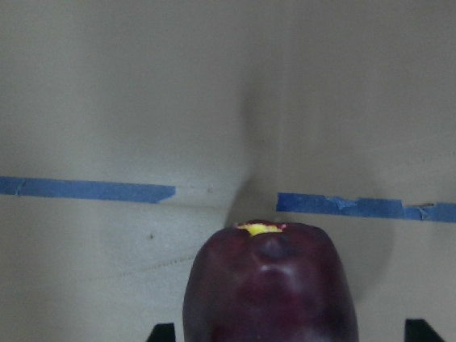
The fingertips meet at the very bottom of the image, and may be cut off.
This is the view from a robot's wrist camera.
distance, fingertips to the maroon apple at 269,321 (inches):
1
